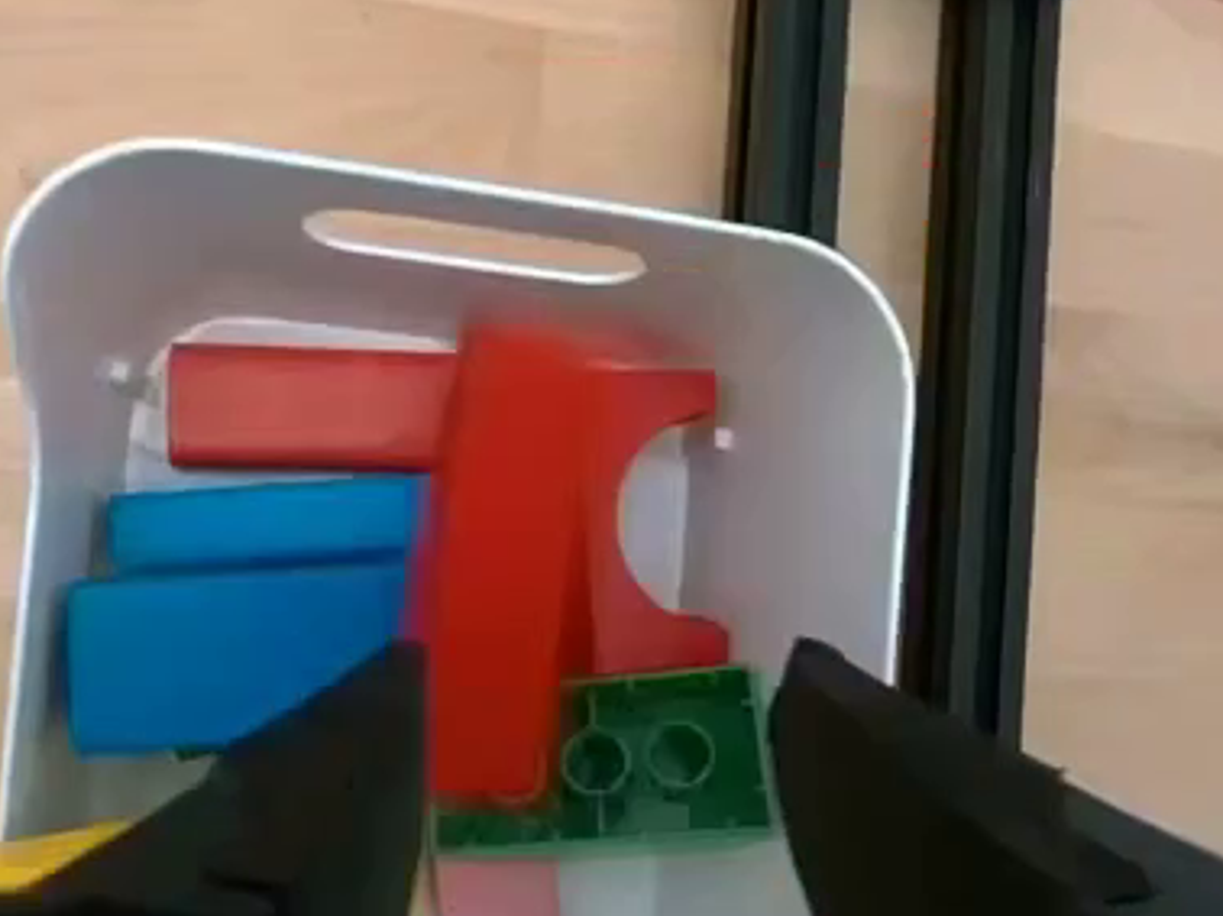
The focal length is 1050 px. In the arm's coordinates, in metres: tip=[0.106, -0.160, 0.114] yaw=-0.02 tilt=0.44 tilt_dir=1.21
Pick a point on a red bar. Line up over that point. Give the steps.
Red bar: at (503, 558)
Spot straight below the gripper: (516, 630)
Error right in the picture ≈ -0.001 m
Error up in the picture ≈ 0.011 m
Picture right, in the arm's axes = (cos(yaw), sin(yaw)) = (cos(-0.02), sin(-0.02)) = (1.000, -0.020)
Picture up, in the arm's axes = (-sin(yaw), cos(yaw)) = (0.020, 1.000)
Move = error right × picture right + error up × picture up = -0.001 × (1.000, -0.020) + 0.011 × (0.020, 1.000) = (-0.001, 0.011) m
Target = tip + move = (0.106, -0.160) + (-0.001, 0.011) = (0.105, -0.149) m
Distance to move = √((-0.001)² + 0.011²) = 0.011 m
Already lined up (within 0.02 m)? 0.011 < 0.02, so yes
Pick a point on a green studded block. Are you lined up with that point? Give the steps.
Green studded block: at (645, 765)
Spot straight below the gripper: (516, 630)
Error right in the picture ≈ 0.029 m
Error up in the picture ≈ -0.027 m
Picture right, in the arm's axes = (cos(yaw), sin(yaw)) = (cos(-0.02), sin(-0.02)) = (1.000, -0.020)
Picture up, in the arm's axes = (-sin(yaw), cos(yaw)) = (0.020, 1.000)
Move = error right × picture right + error up × picture up = 0.029 × (1.000, -0.020) + (-0.027) × (0.020, 1.000) = (0.028, -0.028) m
Target = tip + move = (0.106, -0.160) + (0.028, -0.028) = (0.134, -0.188) m
Distance to move = √(0.028² + (-0.028)²) = 0.040 m
Lined up (within 0.02 m)? 0.040 ≥ 0.02, so no
